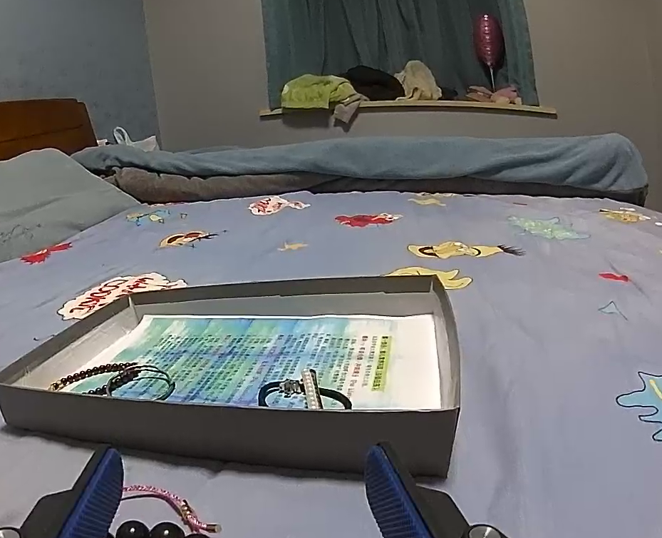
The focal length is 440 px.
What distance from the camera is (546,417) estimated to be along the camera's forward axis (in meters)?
0.21

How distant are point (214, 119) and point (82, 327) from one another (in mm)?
2344

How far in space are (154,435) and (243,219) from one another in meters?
0.76

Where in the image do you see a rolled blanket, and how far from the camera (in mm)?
[388,161], 1204 mm

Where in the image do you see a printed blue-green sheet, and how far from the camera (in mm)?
(281,347), 327 mm

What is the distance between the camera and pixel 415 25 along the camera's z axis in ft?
8.53

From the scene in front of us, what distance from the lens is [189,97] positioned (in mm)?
2411

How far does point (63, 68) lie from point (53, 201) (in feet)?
3.63

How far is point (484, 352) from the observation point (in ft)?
0.95

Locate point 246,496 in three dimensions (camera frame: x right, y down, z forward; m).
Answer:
(-0.035, 0.099, 0.172)

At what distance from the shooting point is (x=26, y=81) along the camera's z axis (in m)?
1.44

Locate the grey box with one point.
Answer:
[217, 439]

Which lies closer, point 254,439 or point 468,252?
point 254,439

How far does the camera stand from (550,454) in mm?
182

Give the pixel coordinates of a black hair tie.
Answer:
(306,393)

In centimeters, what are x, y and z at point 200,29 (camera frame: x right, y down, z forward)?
(-68.2, -145.9, 226.6)

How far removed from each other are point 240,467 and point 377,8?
10.104 feet

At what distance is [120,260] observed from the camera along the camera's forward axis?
68.9 centimetres

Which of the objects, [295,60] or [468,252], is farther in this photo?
[295,60]

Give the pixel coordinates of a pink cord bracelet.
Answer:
(169,497)

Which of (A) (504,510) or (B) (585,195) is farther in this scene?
(B) (585,195)

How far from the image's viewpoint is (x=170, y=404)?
191mm
